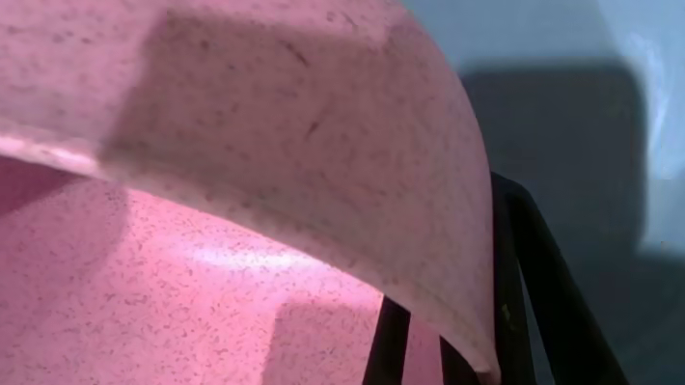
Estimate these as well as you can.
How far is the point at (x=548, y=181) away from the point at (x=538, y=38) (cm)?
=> 3.6 cm
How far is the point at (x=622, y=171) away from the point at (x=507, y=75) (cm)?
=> 3.8 cm
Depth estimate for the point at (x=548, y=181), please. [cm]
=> 15.0 cm
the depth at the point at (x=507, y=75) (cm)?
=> 15.8 cm
